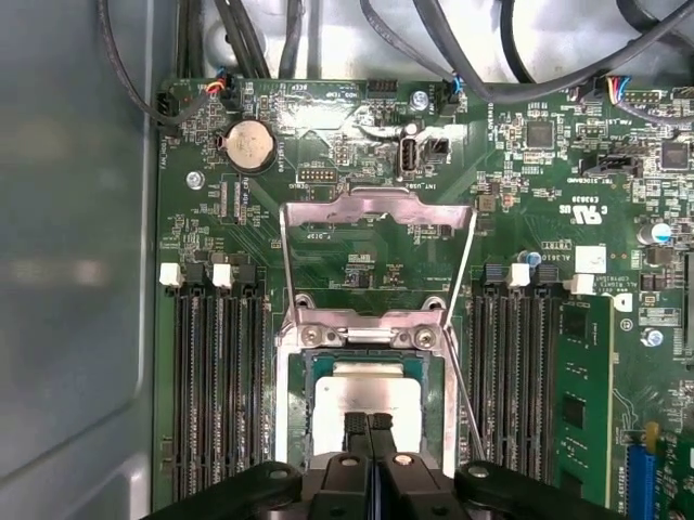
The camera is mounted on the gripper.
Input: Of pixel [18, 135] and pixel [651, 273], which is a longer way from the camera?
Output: pixel [651, 273]
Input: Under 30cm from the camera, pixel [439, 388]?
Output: yes
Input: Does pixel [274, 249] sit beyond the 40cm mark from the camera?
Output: no
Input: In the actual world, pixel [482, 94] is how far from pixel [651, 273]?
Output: 10.5cm
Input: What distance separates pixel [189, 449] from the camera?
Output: 18.0cm
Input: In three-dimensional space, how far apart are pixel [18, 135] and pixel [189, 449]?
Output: 13.3cm
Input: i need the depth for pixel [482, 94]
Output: 16.6cm
